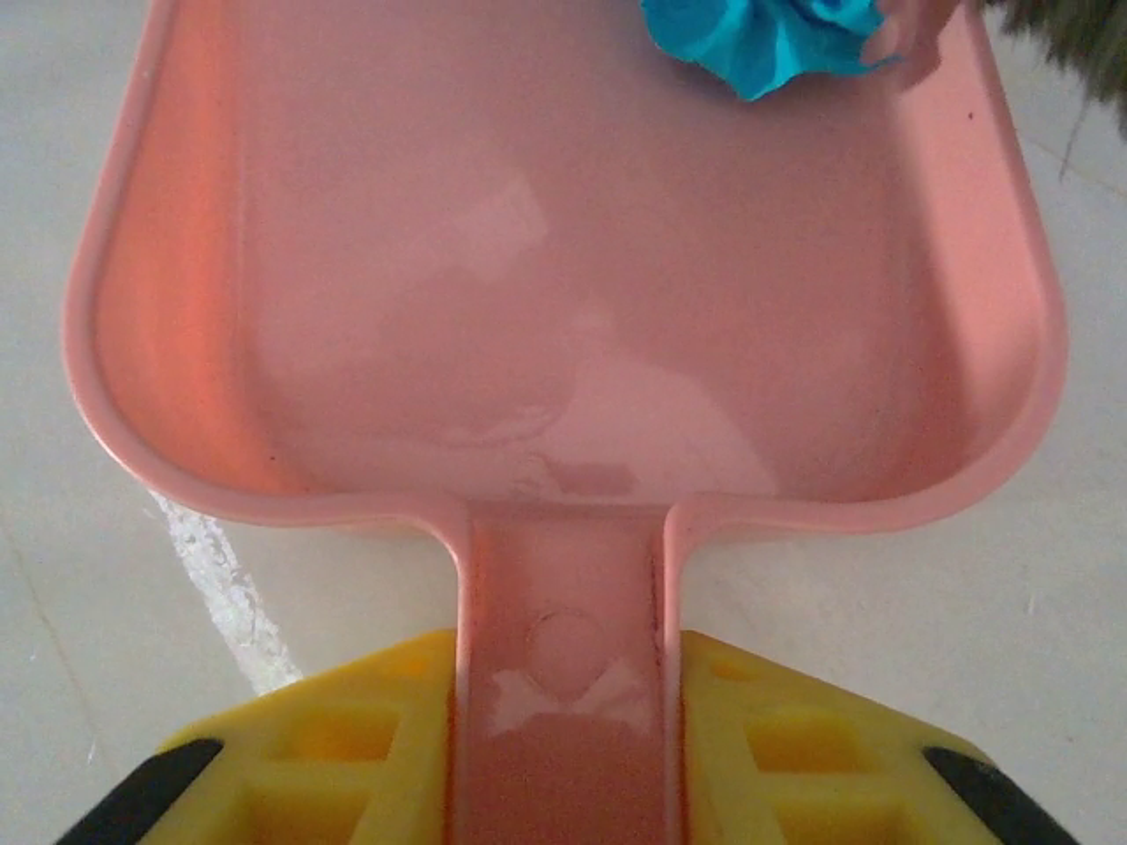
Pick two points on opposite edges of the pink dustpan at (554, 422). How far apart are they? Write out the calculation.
True span ~ 12.5 cm
Edges: (88, 422), (1046, 422)
Span in pixels = 1046 - 88 = 958 px
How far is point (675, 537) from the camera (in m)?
0.080
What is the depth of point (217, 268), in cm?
12.4
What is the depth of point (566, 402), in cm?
12.4
